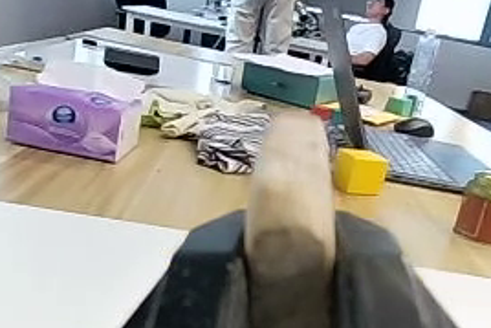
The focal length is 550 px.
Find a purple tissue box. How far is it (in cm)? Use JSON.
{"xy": [55, 120], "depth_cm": 59.0}
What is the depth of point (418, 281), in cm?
7.2
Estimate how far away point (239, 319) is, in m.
0.072
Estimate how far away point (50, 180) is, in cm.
51.8
